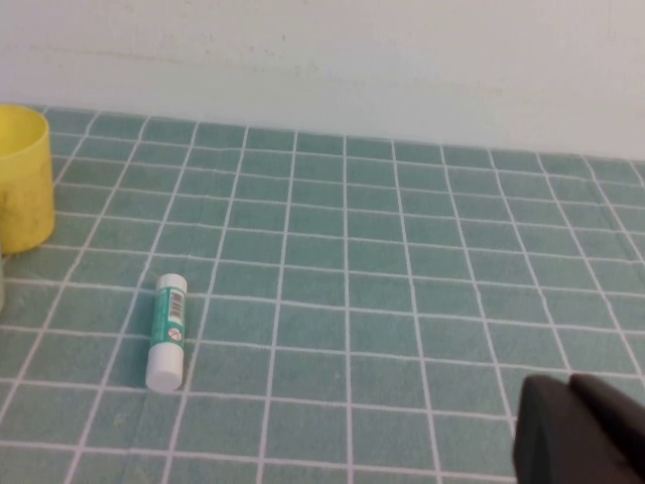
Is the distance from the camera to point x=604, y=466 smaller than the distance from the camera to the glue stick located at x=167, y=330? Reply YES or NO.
YES
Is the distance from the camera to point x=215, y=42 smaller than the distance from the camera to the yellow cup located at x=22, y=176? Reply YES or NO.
NO
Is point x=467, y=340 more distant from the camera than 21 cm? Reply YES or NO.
YES
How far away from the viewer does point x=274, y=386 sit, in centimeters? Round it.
approx. 37 cm
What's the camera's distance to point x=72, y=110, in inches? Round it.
approx. 23 in
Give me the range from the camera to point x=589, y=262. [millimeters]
approx. 500 mm
